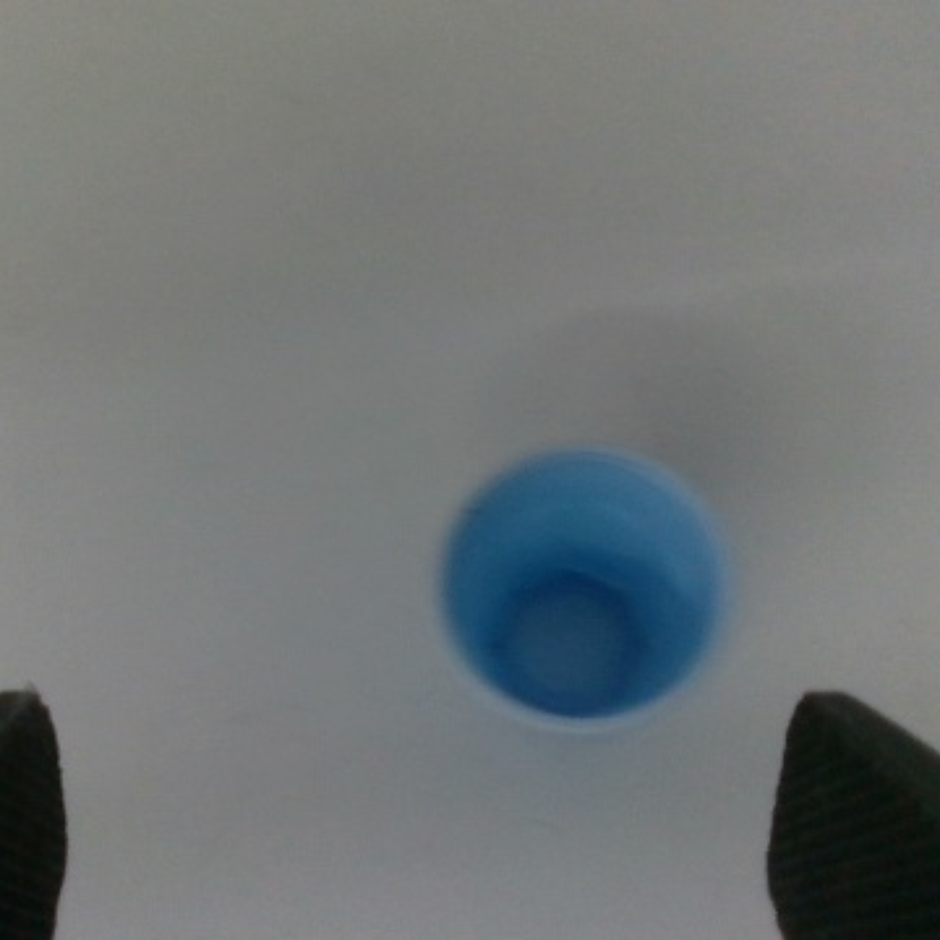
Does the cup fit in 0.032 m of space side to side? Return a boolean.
False

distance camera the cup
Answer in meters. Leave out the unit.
0.353

